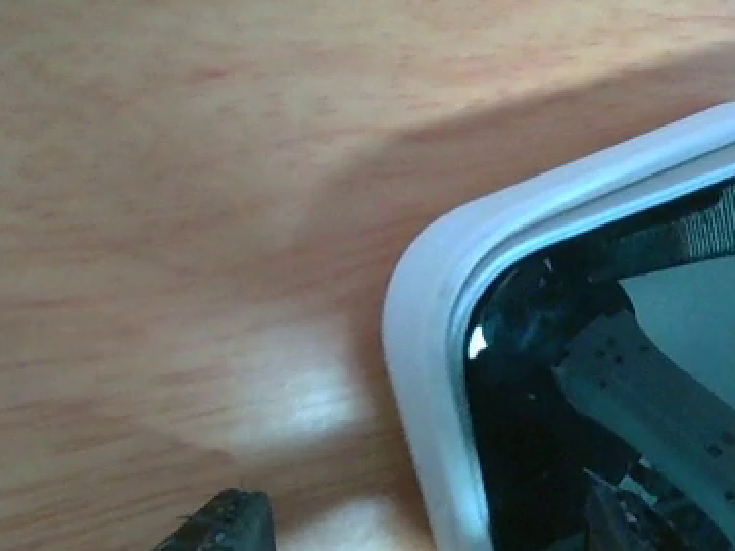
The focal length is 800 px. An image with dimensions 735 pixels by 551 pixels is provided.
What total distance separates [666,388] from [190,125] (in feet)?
0.218

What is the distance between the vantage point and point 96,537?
0.303ft

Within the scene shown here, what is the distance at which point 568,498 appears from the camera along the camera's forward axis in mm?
97

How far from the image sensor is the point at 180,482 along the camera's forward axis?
0.311ft

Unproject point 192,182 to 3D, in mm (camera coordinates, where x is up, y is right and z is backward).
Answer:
(10, -19, -87)

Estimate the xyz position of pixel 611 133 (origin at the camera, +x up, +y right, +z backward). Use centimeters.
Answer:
(2.0, 3.4, -10.8)

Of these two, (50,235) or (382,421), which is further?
(382,421)

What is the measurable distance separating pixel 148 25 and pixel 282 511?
5.9cm

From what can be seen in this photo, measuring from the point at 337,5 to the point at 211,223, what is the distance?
2.8 centimetres

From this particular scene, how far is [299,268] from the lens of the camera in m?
0.095

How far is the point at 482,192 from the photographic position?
102 mm

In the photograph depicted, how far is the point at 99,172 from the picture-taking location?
8.3 cm

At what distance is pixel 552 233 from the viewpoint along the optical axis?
0.290 ft

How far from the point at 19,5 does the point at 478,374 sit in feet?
0.194

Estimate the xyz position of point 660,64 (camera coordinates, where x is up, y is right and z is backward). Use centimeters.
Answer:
(3.0, 4.1, -10.9)

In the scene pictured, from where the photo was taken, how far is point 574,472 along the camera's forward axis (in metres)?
0.096

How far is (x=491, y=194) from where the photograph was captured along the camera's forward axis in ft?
0.334

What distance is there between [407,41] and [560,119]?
25mm
